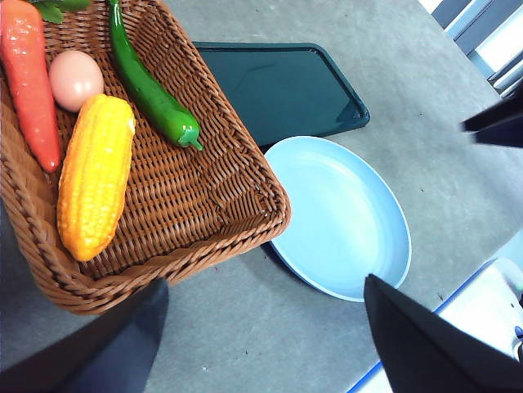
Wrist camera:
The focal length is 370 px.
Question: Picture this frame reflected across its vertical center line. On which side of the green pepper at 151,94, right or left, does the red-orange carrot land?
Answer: right

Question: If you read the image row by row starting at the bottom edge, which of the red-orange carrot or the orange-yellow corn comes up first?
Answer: the orange-yellow corn

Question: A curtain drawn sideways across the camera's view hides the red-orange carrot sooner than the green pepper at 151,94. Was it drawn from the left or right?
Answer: left

